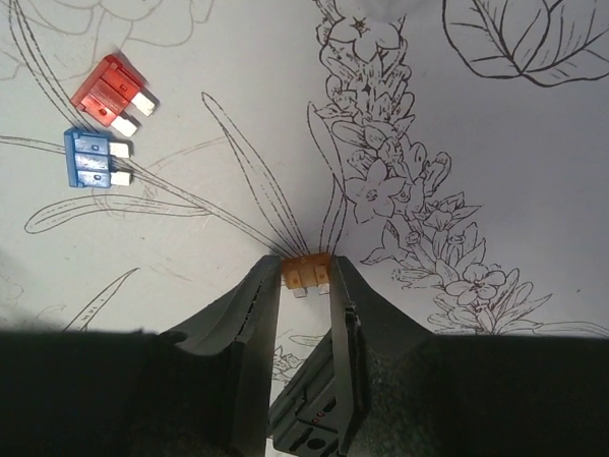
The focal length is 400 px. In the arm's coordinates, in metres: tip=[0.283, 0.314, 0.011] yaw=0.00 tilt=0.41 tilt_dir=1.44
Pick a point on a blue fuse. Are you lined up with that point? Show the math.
Blue fuse: pixel (89, 152)
Where the gripper would land: (294, 262)
Error right in the image ≈ -0.064 m
Error up in the image ≈ 0.044 m
Image right, in the arm's axes = (cos(yaw), sin(yaw)) = (cos(0.00), sin(0.00)) = (1.000, 0.000)
Image up, in the arm's axes = (-sin(yaw), cos(yaw)) = (0.000, 1.000)
Move = error right × image right + error up × image up = -0.064 × (1.000, 0.000) + 0.044 × (0.000, 1.000) = (-0.064, 0.044) m
Goal = tip + move = (0.283, 0.314) + (-0.064, 0.044) = (0.219, 0.358) m
Distance to move = √((-0.064)² + 0.044²) = 0.078 m
Lined up (within 0.02 m)? 0.078 ≥ 0.02, so no
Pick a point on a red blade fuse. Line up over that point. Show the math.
Red blade fuse: pixel (113, 86)
Where the gripper would land: (294, 262)
Error right in the image ≈ -0.052 m
Error up in the image ≈ 0.064 m
Image right, in the arm's axes = (cos(yaw), sin(yaw)) = (cos(0.00), sin(0.00)) = (1.000, 0.000)
Image up, in the arm's axes = (-sin(yaw), cos(yaw)) = (0.000, 1.000)
Move = error right × image right + error up × image up = -0.052 × (1.000, 0.000) + 0.064 × (0.000, 1.000) = (-0.052, 0.064) m
Goal = tip + move = (0.283, 0.314) + (-0.052, 0.064) = (0.231, 0.378) m
Distance to move = √((-0.052)² + 0.064²) = 0.082 m
Already lined up (within 0.02 m)? 0.082 ≥ 0.02, so no
